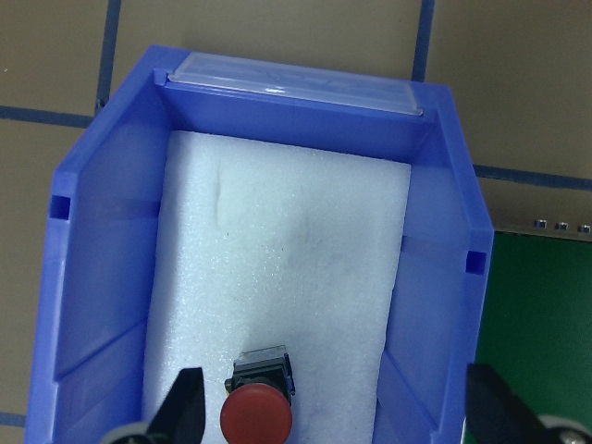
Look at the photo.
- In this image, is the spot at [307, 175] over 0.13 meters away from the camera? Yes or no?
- yes
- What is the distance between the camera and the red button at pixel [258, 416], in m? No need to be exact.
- roughly 0.23 meters
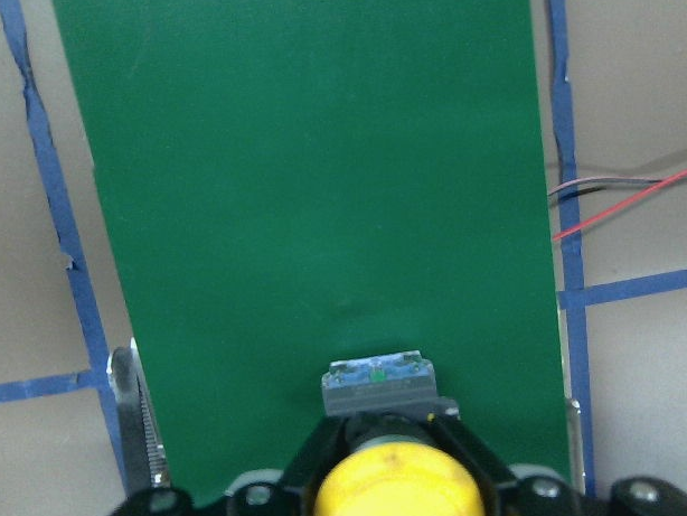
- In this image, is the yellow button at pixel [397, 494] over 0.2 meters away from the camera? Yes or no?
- no
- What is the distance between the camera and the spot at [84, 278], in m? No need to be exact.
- roughly 0.25 meters
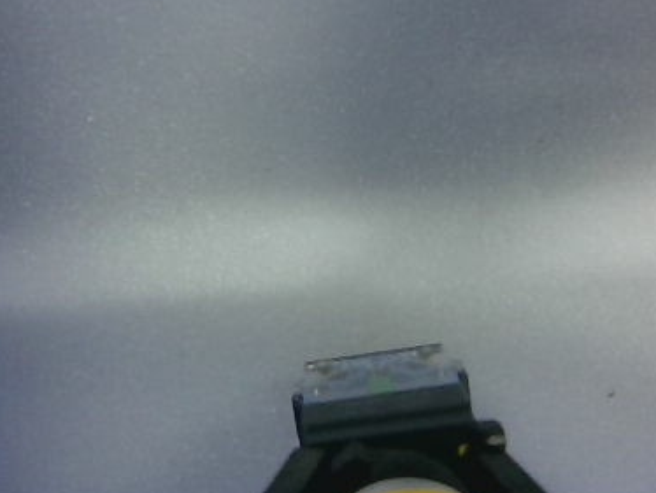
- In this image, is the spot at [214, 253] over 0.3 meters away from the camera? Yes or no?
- no
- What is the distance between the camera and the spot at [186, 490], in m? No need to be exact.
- roughly 0.21 meters
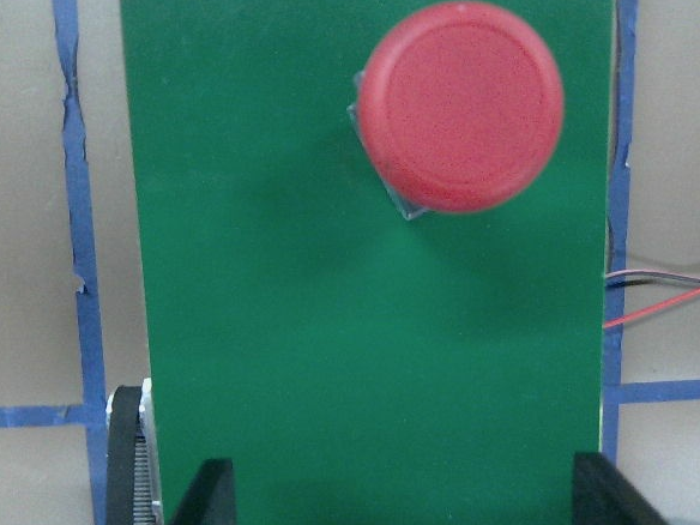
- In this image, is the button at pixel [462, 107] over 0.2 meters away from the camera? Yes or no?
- no
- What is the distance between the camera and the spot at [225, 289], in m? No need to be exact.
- roughly 0.18 meters
